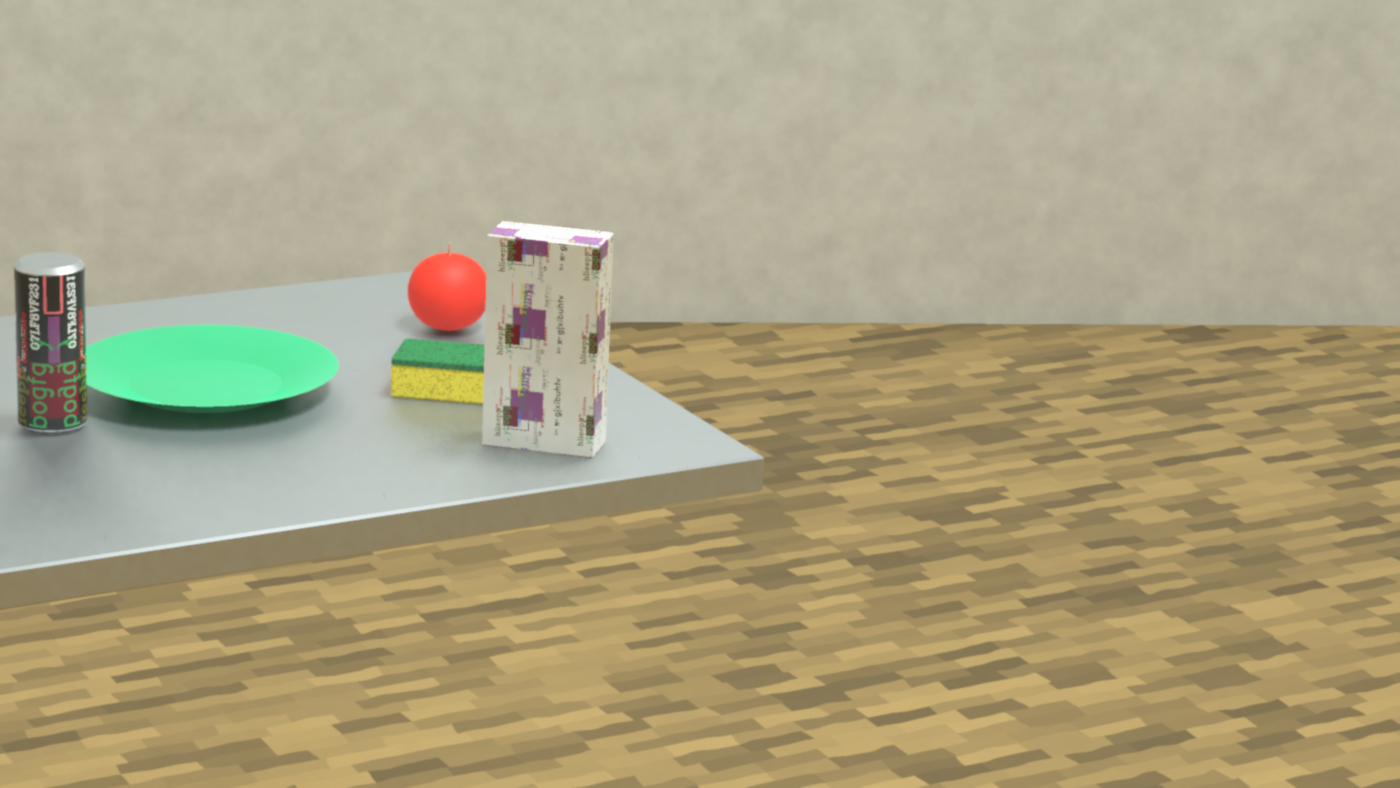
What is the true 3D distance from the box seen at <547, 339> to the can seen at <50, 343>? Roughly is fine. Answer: Straight line: 0.4 meters.
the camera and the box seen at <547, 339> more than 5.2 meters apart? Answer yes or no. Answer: no
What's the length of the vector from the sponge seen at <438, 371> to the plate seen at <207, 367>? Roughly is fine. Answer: I get 0.2 meters.
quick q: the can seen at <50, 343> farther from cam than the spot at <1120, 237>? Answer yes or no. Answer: no
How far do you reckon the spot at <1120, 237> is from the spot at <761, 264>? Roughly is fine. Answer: I'd say 0.6 meters.
